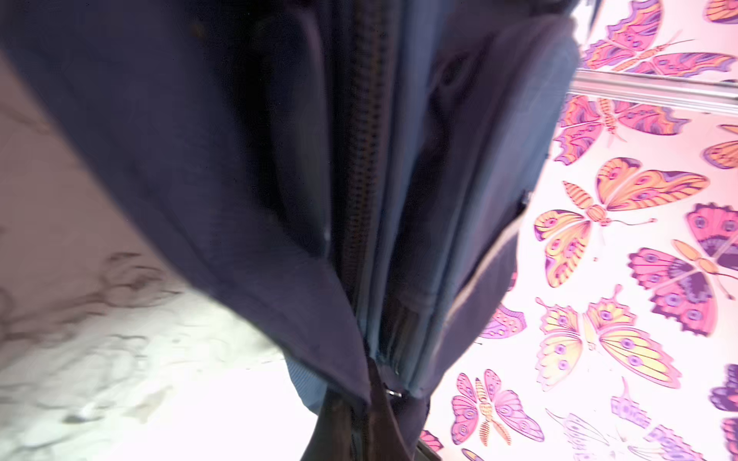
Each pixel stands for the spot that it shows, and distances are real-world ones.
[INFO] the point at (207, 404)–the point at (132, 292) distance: 3 inches
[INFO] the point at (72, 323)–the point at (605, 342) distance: 32 inches
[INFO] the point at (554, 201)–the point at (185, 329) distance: 30 inches
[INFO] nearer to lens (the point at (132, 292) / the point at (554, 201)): the point at (132, 292)
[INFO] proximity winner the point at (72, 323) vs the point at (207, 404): the point at (72, 323)
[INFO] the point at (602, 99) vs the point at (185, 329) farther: the point at (602, 99)
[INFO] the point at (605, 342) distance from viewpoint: 22 inches
